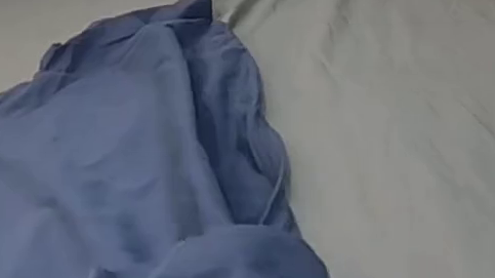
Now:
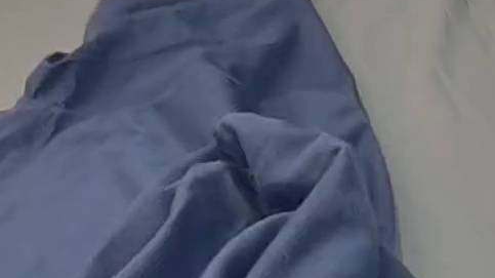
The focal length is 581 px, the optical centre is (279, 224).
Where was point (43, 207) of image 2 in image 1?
[43, 172]
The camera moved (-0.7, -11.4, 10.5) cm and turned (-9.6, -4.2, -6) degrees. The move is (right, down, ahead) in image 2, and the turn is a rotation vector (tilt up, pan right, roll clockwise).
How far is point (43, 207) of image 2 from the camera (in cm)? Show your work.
In image 1: (43, 172)
Lens distortion: too large to triangulate
Depth ≈ 30.2 cm
